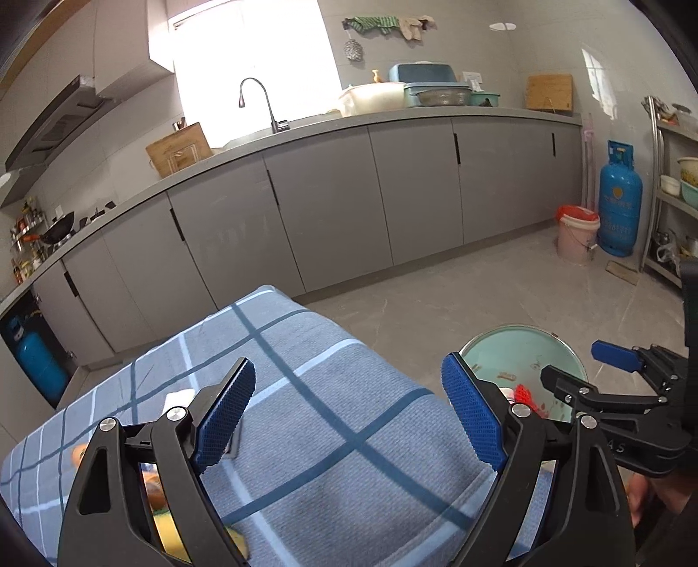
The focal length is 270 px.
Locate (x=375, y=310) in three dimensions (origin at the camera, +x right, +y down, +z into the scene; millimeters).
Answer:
(129, 105, 1152)

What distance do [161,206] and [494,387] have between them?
3.949 feet

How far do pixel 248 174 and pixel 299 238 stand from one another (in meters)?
0.341

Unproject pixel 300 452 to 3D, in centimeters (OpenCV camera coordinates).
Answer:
(-3.8, 14.0, 19.3)

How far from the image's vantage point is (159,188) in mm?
847

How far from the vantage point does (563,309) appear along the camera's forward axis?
0.844 meters

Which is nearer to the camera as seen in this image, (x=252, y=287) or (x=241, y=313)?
(x=241, y=313)

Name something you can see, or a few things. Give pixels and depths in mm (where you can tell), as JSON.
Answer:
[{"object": "sink tap", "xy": [275, 125], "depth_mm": 1205}, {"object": "blue checked tablecloth", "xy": [332, 406], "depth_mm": 229}, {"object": "pink bucket", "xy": [576, 236]}, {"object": "metal shelf", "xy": [672, 192]}, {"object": "blue gas cylinder", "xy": [620, 205]}]

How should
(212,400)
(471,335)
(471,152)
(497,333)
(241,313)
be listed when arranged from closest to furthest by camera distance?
1. (212,400)
2. (497,333)
3. (241,313)
4. (471,335)
5. (471,152)

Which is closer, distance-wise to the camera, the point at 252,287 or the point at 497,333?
the point at 497,333

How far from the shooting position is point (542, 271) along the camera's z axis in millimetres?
1084

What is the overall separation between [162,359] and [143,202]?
90.2 cm

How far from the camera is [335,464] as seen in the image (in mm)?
179

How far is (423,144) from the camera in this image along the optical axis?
1.014 m

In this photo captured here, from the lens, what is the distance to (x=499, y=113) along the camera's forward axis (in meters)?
0.978

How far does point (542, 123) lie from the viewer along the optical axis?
104.1cm

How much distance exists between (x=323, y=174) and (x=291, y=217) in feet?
0.713

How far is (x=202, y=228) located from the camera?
0.981 metres
